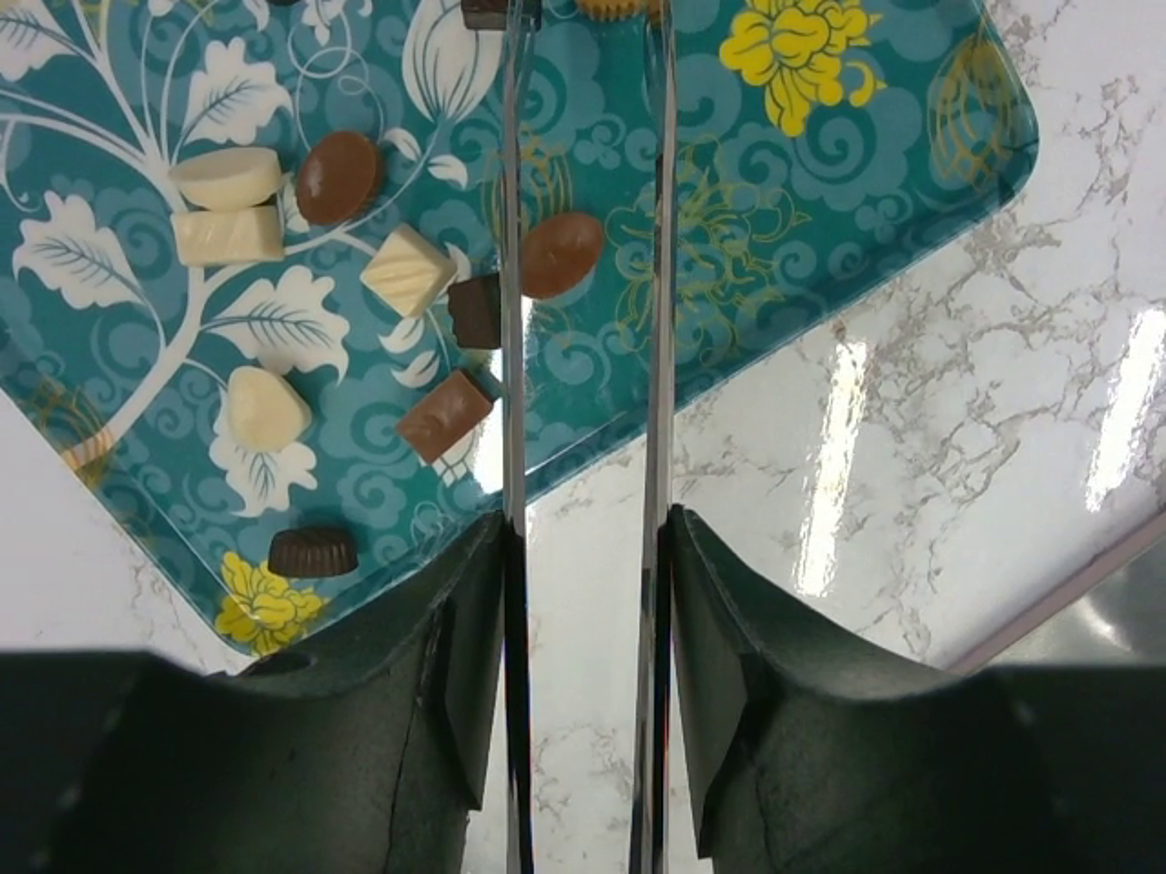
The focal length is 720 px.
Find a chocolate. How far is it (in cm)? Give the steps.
Pixel: (341, 173)
Edge pixels: (340, 132), (340, 223)
Size in the image = 223 − 132 = 91 px
Physical size ≈ 3.1 cm
Distance from the camera = focal length × physical size ÷ size in the image = 720 × 3.1 ÷ 91 = 24.5 cm
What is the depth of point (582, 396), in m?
0.28
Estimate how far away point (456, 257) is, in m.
0.27
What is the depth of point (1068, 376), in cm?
27.4
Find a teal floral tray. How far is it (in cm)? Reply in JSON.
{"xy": [857, 128], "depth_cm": 25.2}
